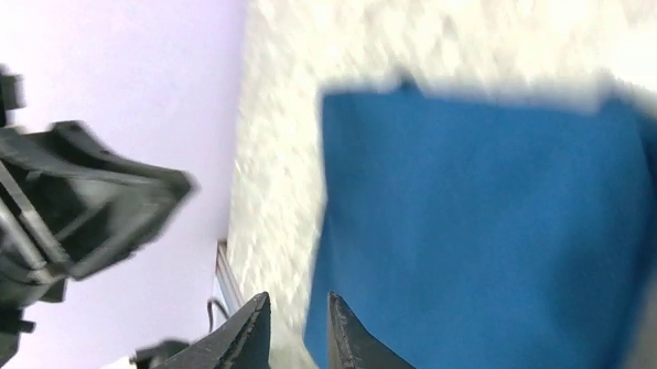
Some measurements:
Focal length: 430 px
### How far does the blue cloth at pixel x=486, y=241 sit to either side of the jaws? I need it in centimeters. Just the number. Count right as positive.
8

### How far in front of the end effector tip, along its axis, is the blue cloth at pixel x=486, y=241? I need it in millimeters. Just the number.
43

